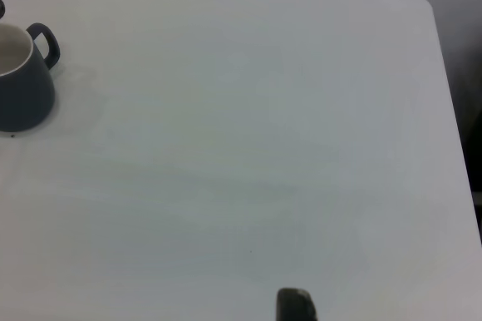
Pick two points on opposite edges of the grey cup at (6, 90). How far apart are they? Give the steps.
Actual span ~ 11.5 cm
Edges: (6, 24), (6, 130)
Span in pixels = 130 - 24 = 106 px
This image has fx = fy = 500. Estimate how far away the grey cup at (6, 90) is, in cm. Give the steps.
Distance from the camera = focal length * actual span / span in pixels = 500 * 11.5 / 106 = 54.2 cm
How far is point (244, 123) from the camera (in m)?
0.60
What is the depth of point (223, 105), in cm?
61.9
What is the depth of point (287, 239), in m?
0.53
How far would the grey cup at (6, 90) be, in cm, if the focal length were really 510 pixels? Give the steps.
Distance from the camera = focal length * actual span / span in pixels = 510 * 11.5 / 106 = 55.3 cm
